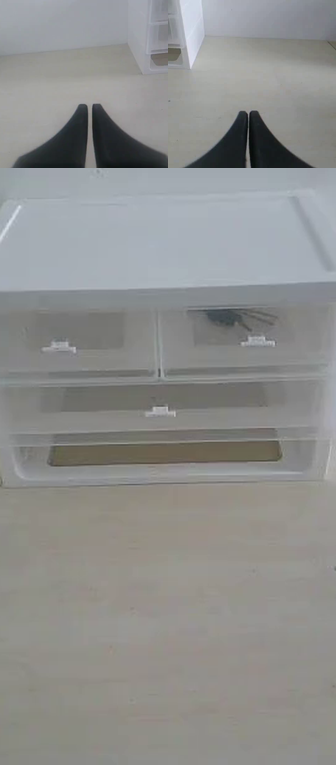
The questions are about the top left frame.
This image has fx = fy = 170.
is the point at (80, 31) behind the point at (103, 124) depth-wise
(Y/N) Y.
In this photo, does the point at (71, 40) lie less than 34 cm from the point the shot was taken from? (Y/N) N.
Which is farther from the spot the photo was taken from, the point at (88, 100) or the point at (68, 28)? The point at (68, 28).
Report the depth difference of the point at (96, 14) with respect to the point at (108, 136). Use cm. Approx. 46.7 cm.
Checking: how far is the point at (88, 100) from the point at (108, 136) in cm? Approx. 30.3 cm.
